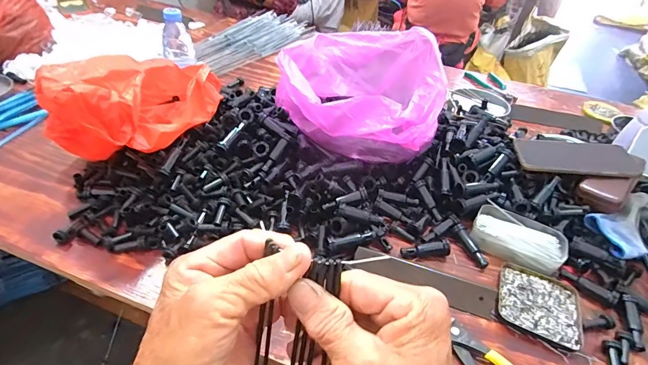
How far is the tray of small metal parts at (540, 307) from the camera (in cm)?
47.1
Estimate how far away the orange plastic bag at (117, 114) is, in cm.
55.8
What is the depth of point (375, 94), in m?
0.530
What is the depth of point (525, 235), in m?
0.512
